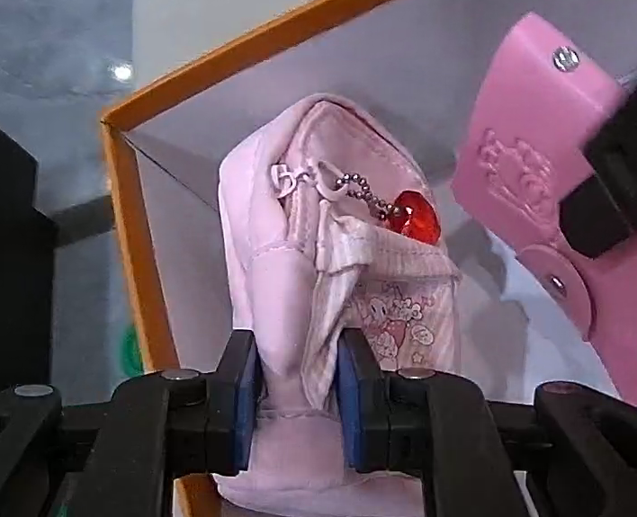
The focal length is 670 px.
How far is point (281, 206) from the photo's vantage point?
0.14m

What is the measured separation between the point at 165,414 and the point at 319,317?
0.158 ft

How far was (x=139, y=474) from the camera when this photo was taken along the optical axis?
0.08m

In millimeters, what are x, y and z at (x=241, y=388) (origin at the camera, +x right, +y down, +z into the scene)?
(-13, 22, 111)

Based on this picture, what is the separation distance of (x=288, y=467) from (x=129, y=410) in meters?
0.05

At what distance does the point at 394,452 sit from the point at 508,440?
0.74 inches

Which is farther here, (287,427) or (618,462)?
(287,427)

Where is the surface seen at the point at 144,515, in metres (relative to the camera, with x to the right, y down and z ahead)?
(-0.019, 0.029, 0.068)

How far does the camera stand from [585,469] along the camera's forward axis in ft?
0.25

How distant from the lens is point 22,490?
0.07m

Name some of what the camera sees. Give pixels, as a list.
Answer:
- red heart-shaped charm (411, 220)

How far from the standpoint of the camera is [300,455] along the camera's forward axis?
136mm

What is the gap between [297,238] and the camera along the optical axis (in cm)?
13.7

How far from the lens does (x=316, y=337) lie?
0.13m

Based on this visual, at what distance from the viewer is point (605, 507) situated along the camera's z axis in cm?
6.5

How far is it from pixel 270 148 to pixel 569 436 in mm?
93
